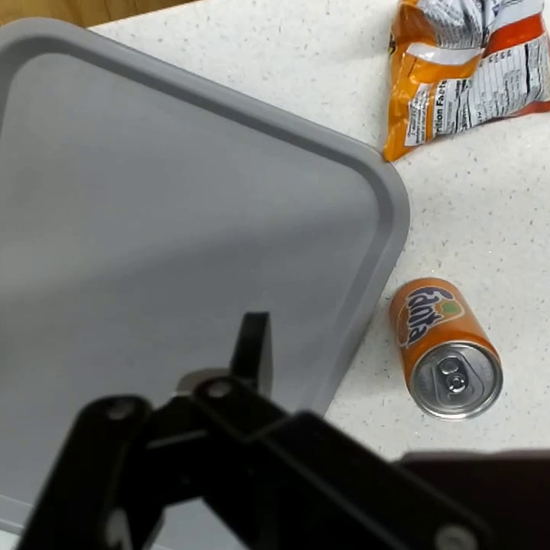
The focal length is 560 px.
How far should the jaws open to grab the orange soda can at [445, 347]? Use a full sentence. The breadth of the orange soda can at [445, 347] is about 5.1 cm.
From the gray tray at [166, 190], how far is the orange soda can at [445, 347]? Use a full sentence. The distance separating the gray tray at [166, 190] and the orange soda can at [445, 347] is roughly 21.8 cm.
